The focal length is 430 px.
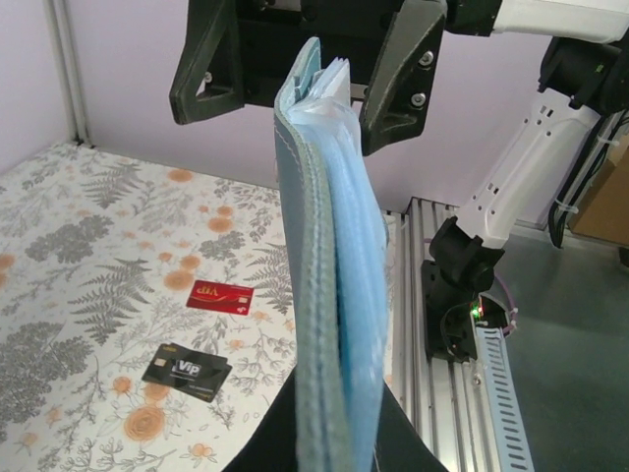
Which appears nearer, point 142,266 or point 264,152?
point 142,266

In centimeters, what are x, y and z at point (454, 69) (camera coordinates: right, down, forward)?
(24.7, -29.3, 73.8)

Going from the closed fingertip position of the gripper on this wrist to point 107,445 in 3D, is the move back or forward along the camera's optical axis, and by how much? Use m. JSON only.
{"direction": "forward", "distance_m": 0.334}

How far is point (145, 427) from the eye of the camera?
0.45 m

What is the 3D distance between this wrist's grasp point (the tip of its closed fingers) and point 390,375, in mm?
480

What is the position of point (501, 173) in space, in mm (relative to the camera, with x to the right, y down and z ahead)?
(226, -75, 503)

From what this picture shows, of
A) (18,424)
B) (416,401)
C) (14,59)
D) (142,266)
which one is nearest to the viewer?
(18,424)

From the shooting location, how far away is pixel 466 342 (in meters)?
0.59

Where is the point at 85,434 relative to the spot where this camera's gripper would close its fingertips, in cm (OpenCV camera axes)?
(-23.7, 16.6, 34.0)

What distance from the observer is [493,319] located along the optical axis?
644mm

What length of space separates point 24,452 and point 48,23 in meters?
0.72

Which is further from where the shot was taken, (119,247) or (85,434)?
(119,247)

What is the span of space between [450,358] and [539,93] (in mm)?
349

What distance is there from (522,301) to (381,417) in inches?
28.04

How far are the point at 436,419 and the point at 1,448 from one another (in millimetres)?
456

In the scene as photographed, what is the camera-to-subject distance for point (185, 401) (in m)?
0.48

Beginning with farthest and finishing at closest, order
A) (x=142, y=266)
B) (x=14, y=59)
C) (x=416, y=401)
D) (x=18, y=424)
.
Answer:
(x=14, y=59) → (x=142, y=266) → (x=416, y=401) → (x=18, y=424)

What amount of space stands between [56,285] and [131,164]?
0.33m

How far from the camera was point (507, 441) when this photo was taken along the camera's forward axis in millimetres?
489

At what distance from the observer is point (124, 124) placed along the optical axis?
90.6 centimetres

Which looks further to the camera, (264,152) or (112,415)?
(264,152)

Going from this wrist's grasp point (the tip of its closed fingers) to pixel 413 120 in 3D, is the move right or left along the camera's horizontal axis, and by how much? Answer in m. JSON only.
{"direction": "right", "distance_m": 0.045}

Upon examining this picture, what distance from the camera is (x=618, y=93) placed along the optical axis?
411 mm

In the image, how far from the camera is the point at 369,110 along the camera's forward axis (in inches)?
6.64

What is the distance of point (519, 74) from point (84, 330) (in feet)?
2.56

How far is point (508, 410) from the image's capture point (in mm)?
521

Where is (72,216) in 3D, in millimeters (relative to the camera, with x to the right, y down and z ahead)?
(-391, -31, 697)
